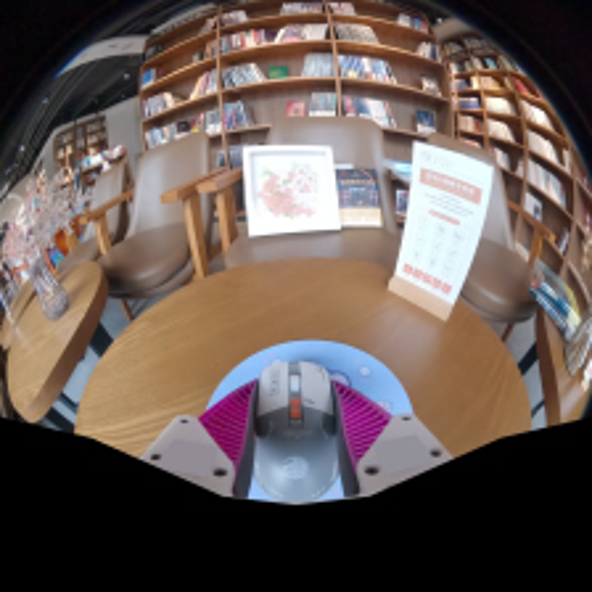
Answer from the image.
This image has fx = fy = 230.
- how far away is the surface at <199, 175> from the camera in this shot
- About 31.9 in.
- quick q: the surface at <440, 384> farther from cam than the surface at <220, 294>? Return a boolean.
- False
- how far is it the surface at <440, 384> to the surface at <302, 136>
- About 34.9 in.
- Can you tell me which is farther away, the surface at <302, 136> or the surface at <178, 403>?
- The surface at <302, 136>.
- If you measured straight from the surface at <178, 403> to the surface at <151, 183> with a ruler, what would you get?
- About 41.5 in.
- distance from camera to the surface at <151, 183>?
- About 32.8 in.
